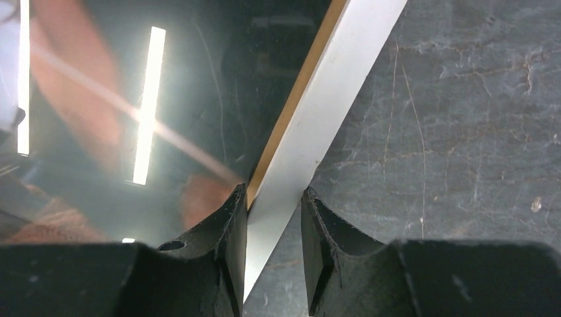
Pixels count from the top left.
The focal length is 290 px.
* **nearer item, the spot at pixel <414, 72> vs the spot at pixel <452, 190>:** The spot at pixel <414, 72>
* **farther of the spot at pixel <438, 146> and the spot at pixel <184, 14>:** The spot at pixel <438, 146>
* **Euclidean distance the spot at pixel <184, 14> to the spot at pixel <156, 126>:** 5.7 centimeters
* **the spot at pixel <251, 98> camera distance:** 14.7 centimeters
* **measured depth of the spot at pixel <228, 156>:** 15.8 centimeters
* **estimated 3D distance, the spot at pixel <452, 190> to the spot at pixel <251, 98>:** 13.1 centimeters
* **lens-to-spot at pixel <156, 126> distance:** 15.0 centimeters
